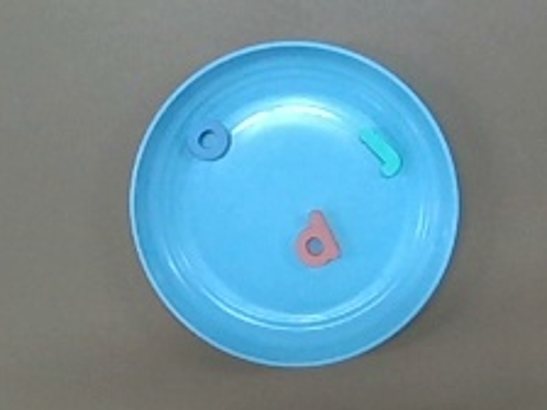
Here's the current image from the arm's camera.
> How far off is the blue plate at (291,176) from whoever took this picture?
The depth is 0.586 m.
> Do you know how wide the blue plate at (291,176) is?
Best guess: 0.197 m.
